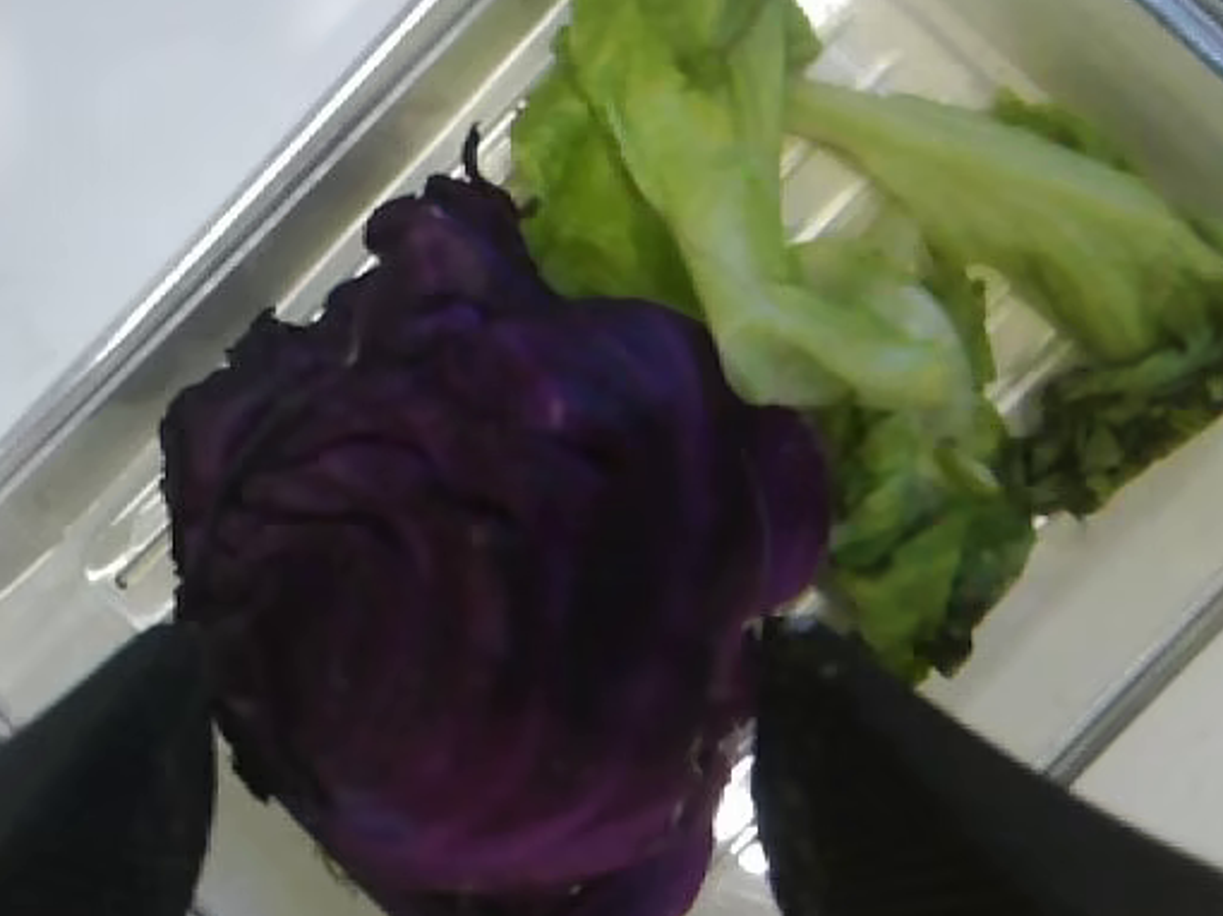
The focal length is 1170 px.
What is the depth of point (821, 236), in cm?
19.7
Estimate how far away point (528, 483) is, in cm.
16.4
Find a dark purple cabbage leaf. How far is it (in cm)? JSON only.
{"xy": [485, 511], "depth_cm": 16.4}
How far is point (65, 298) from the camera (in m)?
0.206
